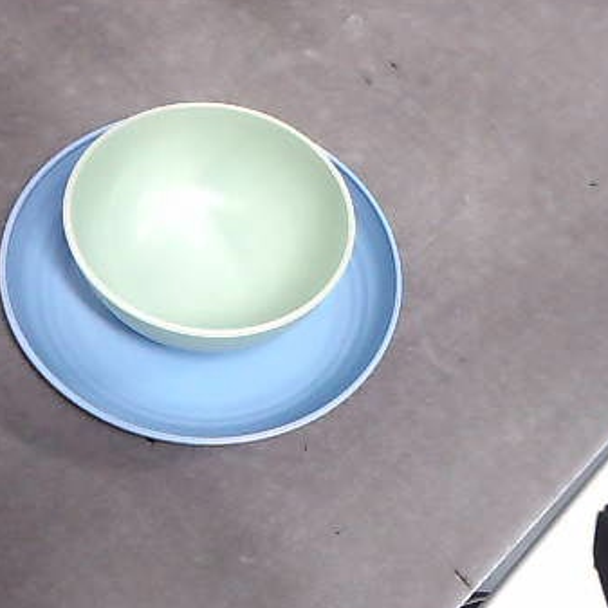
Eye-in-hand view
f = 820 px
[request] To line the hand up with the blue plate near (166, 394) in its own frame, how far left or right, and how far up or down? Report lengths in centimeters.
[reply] left 6.2 cm, down 9.2 cm
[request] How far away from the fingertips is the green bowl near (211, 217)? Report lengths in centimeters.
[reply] 34.4 cm
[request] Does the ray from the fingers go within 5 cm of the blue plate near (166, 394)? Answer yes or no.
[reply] no
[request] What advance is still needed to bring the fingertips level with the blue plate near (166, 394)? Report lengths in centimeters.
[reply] 25.2 cm
